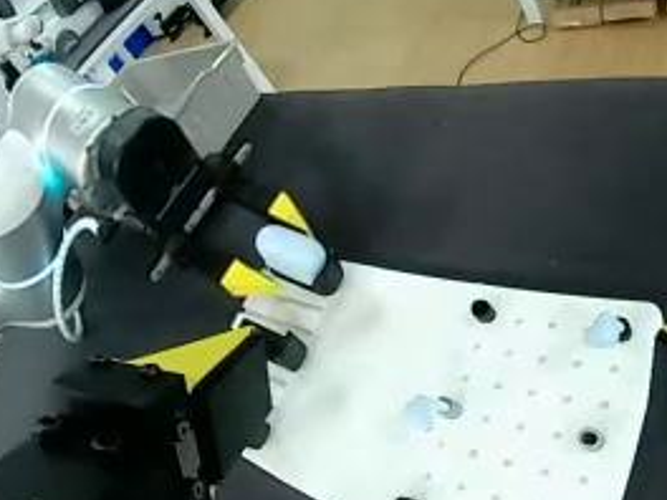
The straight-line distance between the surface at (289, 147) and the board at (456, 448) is 35.1 cm.
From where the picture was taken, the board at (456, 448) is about 26.9 cm away.
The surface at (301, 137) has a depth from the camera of 53.0 cm.
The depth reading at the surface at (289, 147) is 53.1 cm.
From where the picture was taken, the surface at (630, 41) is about 132.5 cm away.
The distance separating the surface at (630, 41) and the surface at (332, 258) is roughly 144.2 cm.
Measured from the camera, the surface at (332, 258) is 35.7 cm away.
